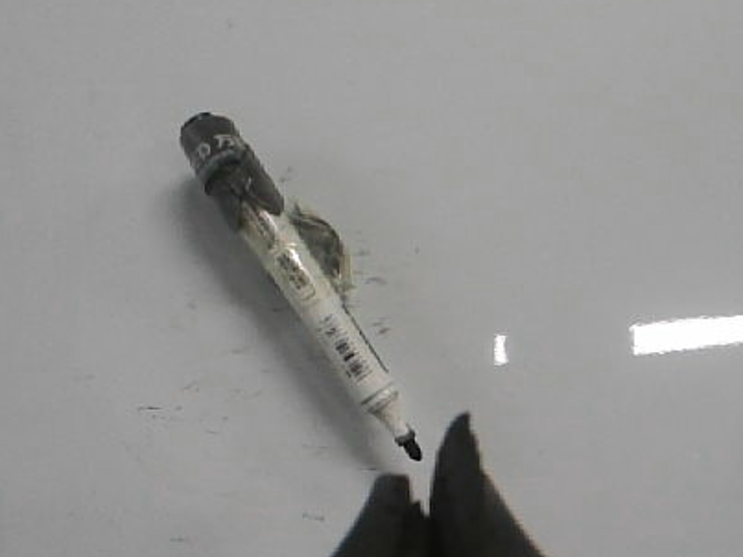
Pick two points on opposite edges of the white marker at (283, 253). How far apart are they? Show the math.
Actual size ~ 13.7 cm
Edge pixels: (194, 116), (417, 459)
Apparent size = sqrt((417 - 194)**2 + (459 - 116)**2) = 409 px
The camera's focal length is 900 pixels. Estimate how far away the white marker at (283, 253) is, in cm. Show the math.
Depth = focal length * actual size / apparent size = 900 * 13.7 / 409 = 30.1 cm
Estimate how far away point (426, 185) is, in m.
0.33
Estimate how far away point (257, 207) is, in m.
0.30
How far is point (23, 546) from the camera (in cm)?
31.8
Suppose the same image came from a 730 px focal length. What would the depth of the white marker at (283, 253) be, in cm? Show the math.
Depth = focal length * actual size / apparent size = 730 * 13.7 / 409 = 24.5 cm
